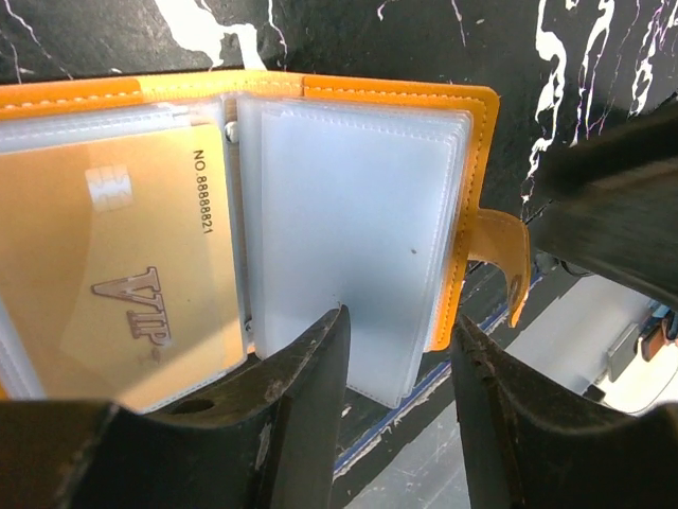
how far is the card holder @ 354,222 off the gripper centerline, left or right (meters)? left 0.012 meters
How much distance separates the camera from the gold card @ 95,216 (meters)? 0.105 meters
how much further does the gripper need to advance to be level with the card holder @ 354,222
[meters] 0.011 meters
